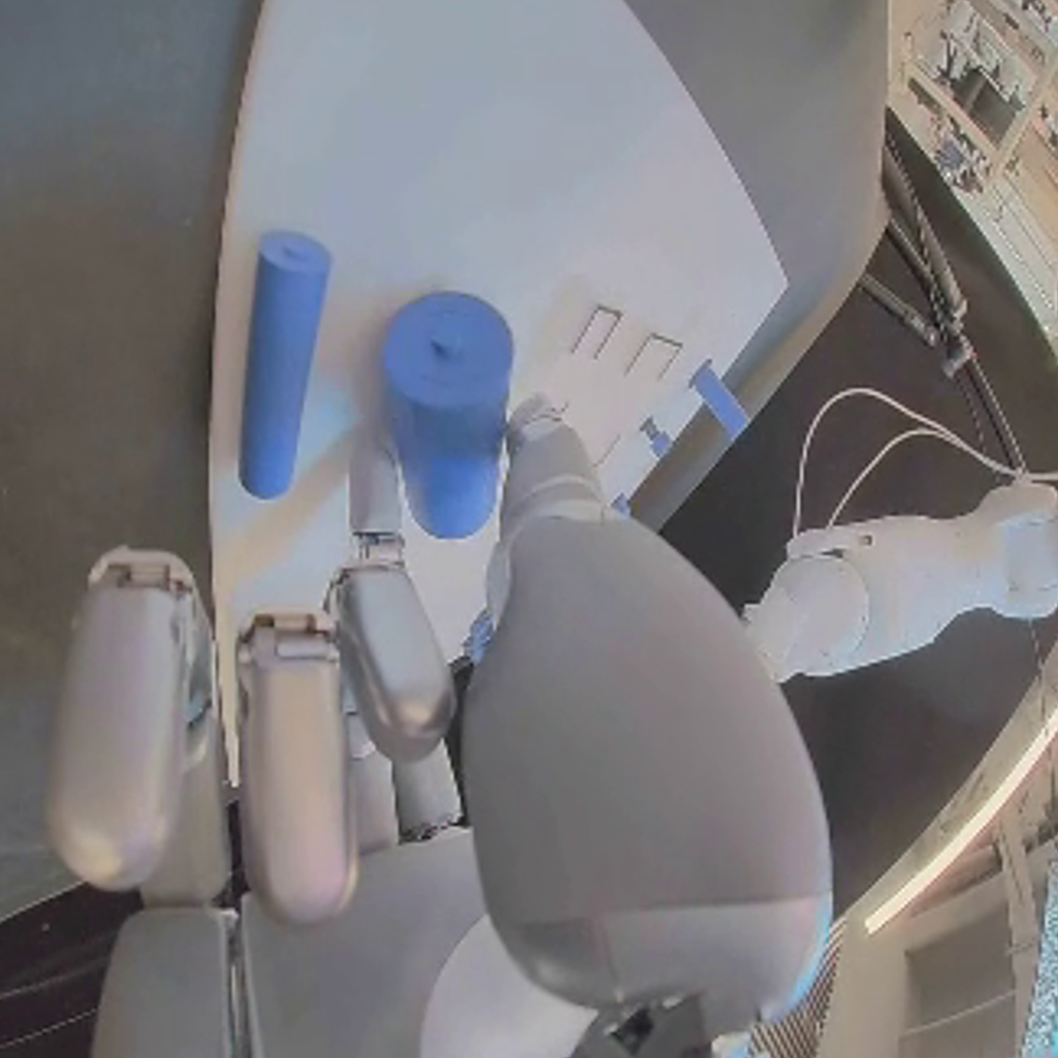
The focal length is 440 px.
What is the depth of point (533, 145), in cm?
8.9
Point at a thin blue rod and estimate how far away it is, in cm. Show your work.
Location: (282, 360)
Edges: (262, 498), (297, 236)
Size in pixels = √((297 − 262)² + (498 − 236)²) = 264 px
Actual size ≈ 4.9 cm
Distance from the camera = focal length × actual size ÷ size in pixels = 440 × 4.9 ÷ 264 = 8.2 cm
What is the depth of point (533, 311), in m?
0.136
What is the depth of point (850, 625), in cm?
29.7
